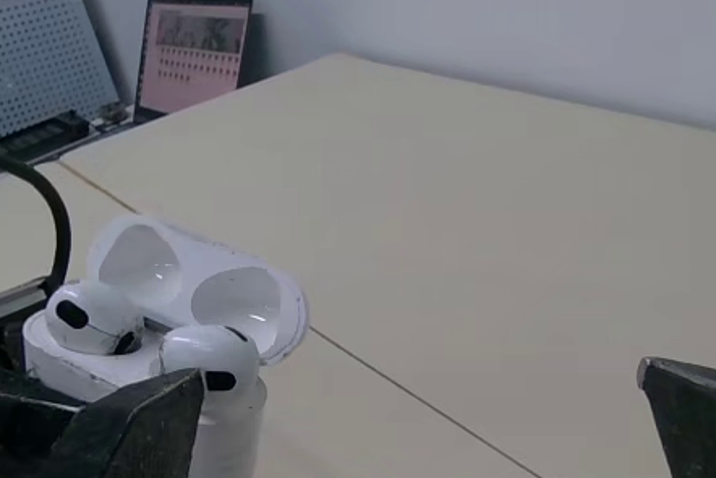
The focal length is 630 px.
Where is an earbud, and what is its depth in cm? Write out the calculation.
Pixel: (91, 320)
Endpoints: (45, 313), (143, 322)
Size in the image = √((143 − 45)² + (322 − 313)²) = 98 px
True size ≈ 2.1 cm
Depth = focal length × true size ÷ size in the image = 630 × 2.1 ÷ 98 = 13.5 cm
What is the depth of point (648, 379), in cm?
10.0
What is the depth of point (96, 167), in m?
0.659
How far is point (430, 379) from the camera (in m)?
0.340
